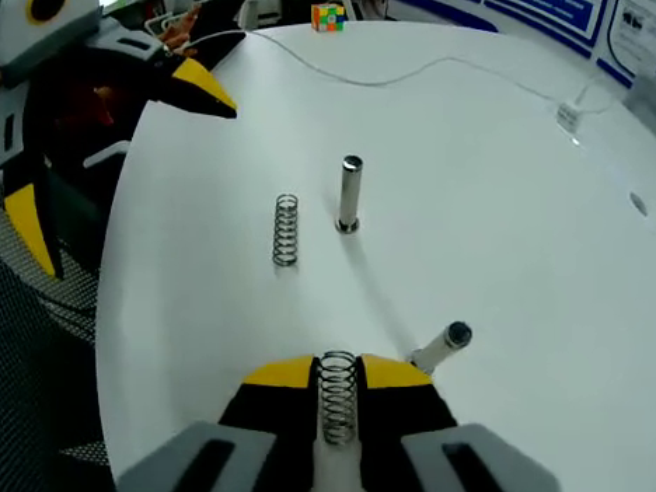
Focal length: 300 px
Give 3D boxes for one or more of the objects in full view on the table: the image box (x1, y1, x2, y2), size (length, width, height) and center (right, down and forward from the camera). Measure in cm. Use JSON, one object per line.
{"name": "silver metal cylinder", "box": [336, 156, 363, 234], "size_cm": [1.1, 1.1, 5.8], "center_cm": [1.3, -2.8, 18.2]}

